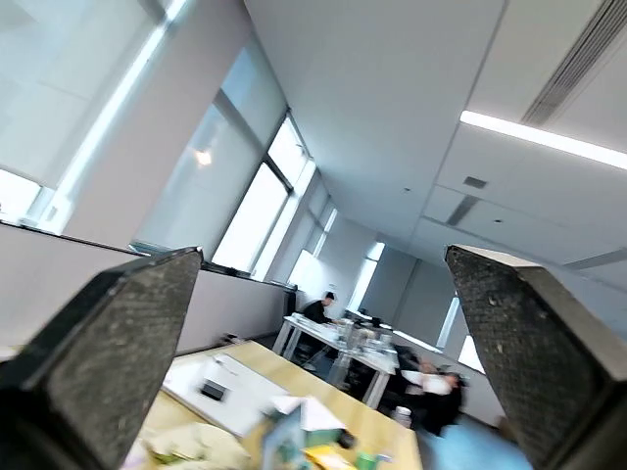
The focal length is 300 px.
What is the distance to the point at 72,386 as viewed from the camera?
52 millimetres

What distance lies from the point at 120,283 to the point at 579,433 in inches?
3.57

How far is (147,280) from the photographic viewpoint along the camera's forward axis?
0.070 m

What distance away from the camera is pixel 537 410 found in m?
0.059

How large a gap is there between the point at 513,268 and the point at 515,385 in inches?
1.01

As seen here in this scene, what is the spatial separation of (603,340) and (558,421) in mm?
17

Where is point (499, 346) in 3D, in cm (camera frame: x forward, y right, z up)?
(7.1, 4.3, -2.4)

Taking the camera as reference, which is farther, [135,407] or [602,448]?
[135,407]

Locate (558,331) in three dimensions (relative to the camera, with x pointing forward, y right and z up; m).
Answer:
(0.054, 0.043, -0.016)

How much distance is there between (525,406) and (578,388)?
16 mm

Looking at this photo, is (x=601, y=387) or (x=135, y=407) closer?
(x=601, y=387)

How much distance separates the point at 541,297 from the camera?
2.27 inches

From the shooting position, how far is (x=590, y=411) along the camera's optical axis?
47mm

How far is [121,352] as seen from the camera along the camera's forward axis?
6.3cm

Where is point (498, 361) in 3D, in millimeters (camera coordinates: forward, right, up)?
(72, 43, -28)

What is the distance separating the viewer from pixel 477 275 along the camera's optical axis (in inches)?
3.10

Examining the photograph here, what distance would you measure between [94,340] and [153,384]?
24 mm

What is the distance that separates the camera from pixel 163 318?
78 mm

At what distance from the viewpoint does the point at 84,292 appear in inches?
2.38
